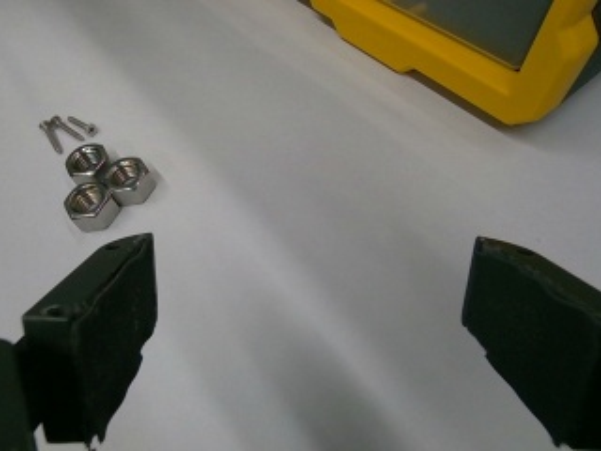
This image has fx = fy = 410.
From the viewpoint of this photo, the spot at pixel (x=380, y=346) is 15.7 centimetres away.
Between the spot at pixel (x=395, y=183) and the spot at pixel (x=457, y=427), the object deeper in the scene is the spot at pixel (x=395, y=183).
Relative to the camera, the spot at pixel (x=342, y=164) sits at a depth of 20.5 centimetres.
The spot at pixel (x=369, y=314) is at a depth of 16.4 centimetres.
